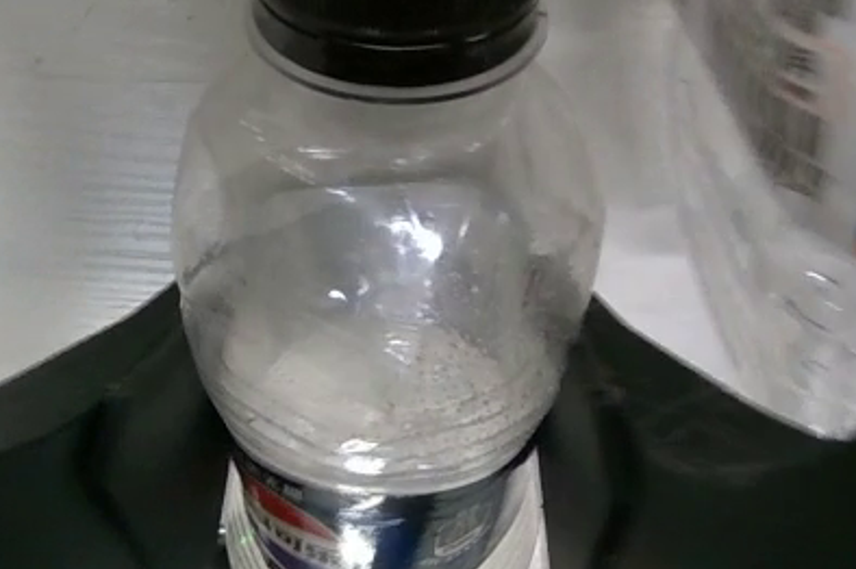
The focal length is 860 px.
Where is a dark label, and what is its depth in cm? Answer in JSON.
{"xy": [355, 550], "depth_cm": 11.0}
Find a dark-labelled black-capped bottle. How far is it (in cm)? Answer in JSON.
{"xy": [387, 211], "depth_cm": 8.8}
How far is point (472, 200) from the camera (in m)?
0.090
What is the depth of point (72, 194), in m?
0.146
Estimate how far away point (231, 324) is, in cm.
9.5
